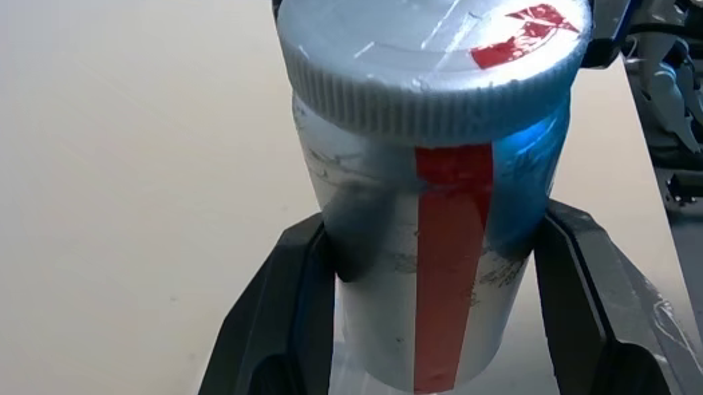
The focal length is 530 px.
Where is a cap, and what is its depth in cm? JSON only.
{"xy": [435, 35], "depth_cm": 8.2}
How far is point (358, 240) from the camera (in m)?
0.103
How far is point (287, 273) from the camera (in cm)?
9.5
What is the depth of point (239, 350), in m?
0.081
